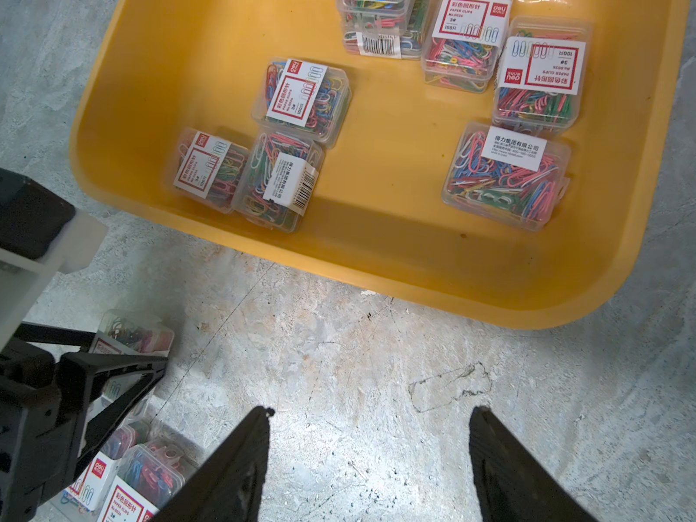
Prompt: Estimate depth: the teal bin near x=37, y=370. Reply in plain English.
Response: The camera can't see the teal bin from here.

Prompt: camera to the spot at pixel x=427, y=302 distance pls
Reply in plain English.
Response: In camera coordinates, the spot at pixel x=427, y=302 has a depth of 14.2 centimetres.

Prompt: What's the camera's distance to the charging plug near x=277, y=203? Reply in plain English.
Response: The camera can't see the charging plug from here.

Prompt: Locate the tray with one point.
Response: x=375, y=192

